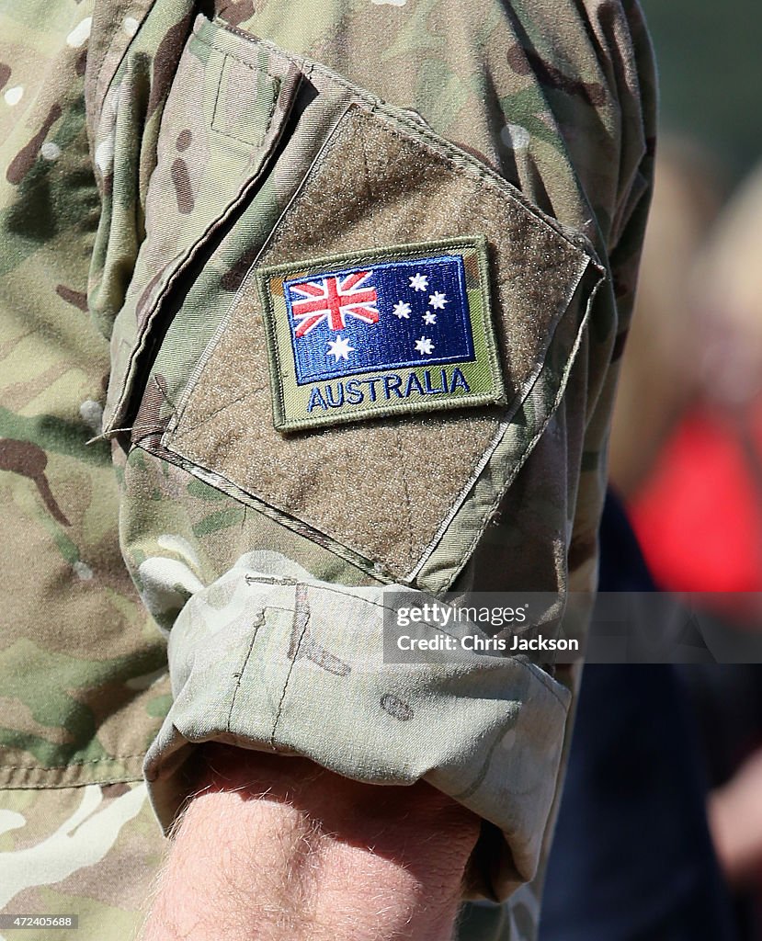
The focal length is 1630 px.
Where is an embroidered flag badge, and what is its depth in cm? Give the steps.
Location: (380, 334)
Edge pixels: (269, 351), (489, 315)
Apparent size = sqrt((489 - 269)**2 + (351 - 315)**2) = 223 px
True size ~ 7.0 cm
Distance = focal length * true size / apparent size = 1630 * 7.0 / 223 = 51.2 cm
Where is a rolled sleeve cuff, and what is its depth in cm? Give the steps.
Location: (359, 707)
Edge pixels: (171, 642), (555, 775)
Apparent size = sqrt((555 - 171)**2 + (775 - 642)**2) = 406 px
True size ~ 12.6 cm
Distance = focal length * true size / apparent size = 1630 * 12.6 / 406 = 50.6 cm
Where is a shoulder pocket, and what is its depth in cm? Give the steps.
Location: (385, 350)
Edge pixels: (321, 542), (449, 147)
Apparent size = sqrt((449 - 321)**2 + (542 - 147)**2) = 415 px
True size ~ 13.1 cm
Distance = focal length * true size / apparent size = 1630 * 13.1 / 415 = 51.5 cm
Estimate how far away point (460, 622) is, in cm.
51.4
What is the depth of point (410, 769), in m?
0.500
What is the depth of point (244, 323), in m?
0.516
